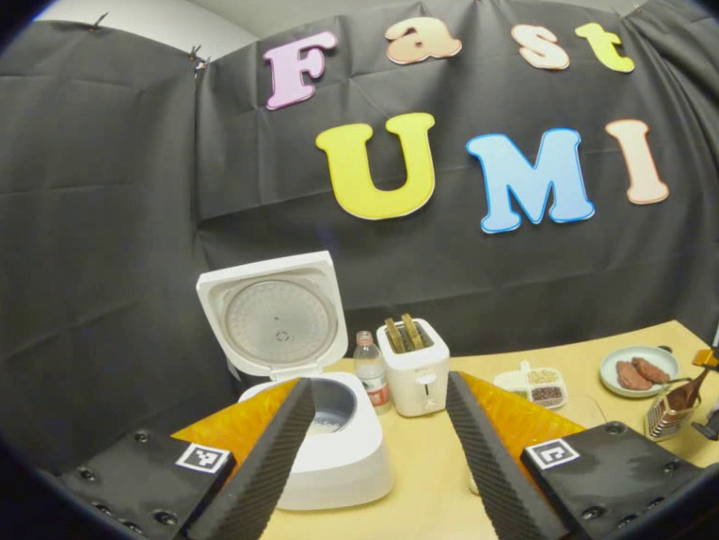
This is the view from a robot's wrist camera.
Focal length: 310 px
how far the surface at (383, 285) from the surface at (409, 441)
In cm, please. Straight line: 53.9 cm.
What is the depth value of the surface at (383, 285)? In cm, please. Roughly 92.6 cm from the viewpoint.
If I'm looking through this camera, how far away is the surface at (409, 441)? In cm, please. Approximately 51.2 cm.
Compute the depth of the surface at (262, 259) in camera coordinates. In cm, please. Depth: 101.6 cm.
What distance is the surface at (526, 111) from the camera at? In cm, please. The surface at (526, 111) sits about 67.5 cm away.
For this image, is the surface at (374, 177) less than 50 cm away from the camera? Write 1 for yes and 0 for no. 0
